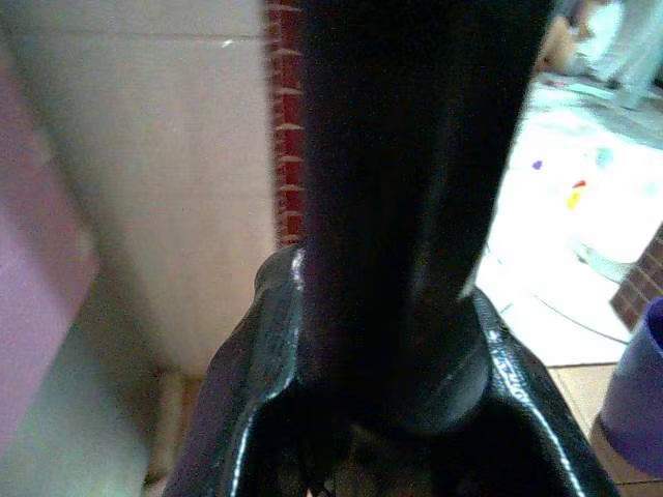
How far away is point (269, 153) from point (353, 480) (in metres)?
0.625

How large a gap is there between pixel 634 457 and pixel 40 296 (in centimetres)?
109.9

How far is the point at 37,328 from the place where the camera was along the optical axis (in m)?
0.479

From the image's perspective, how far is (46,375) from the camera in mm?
493

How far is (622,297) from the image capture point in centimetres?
115.1

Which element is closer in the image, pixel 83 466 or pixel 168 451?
pixel 83 466

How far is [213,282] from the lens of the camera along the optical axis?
0.828 meters

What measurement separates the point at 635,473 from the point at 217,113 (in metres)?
1.055

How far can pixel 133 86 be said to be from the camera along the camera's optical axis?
58.1cm

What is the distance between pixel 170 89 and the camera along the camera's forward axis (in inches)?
23.08

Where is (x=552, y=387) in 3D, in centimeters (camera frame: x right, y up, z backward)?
(3.3, -2.2, -6.5)

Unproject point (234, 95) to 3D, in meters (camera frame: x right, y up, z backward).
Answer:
(-0.142, 0.212, -0.594)

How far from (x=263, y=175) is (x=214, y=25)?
0.222m

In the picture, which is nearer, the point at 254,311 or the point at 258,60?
the point at 254,311

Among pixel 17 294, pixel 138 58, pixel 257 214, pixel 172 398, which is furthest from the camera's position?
pixel 172 398

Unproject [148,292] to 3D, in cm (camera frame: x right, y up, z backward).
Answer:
(-36.9, -9.0, -83.6)

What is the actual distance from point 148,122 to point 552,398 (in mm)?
662

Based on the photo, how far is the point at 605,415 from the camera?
899 mm

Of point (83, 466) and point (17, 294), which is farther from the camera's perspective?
point (83, 466)

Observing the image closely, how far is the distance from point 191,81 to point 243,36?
0.097 m

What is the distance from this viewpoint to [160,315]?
0.876 metres

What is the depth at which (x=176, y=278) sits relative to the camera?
0.817 m

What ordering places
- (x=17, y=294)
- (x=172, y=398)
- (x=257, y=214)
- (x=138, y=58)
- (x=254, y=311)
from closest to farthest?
(x=254, y=311) < (x=17, y=294) < (x=138, y=58) < (x=257, y=214) < (x=172, y=398)
